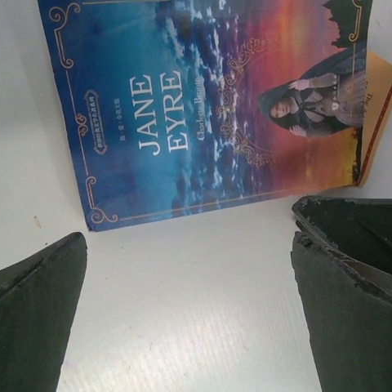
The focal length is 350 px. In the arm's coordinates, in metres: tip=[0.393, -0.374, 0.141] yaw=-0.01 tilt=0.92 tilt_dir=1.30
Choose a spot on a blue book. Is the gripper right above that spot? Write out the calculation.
Blue book: pixel (203, 106)
Where the gripper would land: (144, 222)
Error right in the image ≈ 0.035 m
Error up in the image ≈ 0.076 m
Image right, in the arm's axes = (cos(yaw), sin(yaw)) = (cos(-0.01), sin(-0.01)) = (1.000, -0.010)
Image up, in the arm's axes = (-sin(yaw), cos(yaw)) = (0.010, 1.000)
Move = error right × image right + error up × image up = 0.035 × (1.000, -0.010) + 0.076 × (0.010, 1.000) = (0.036, 0.076) m
Goal = tip + move = (0.393, -0.374) + (0.036, 0.076) = (0.429, -0.298) m
Length of the move = √(0.036² + 0.076²) = 0.084 m
Lined up (within 0.02 m)? 0.084 ≥ 0.02, so no
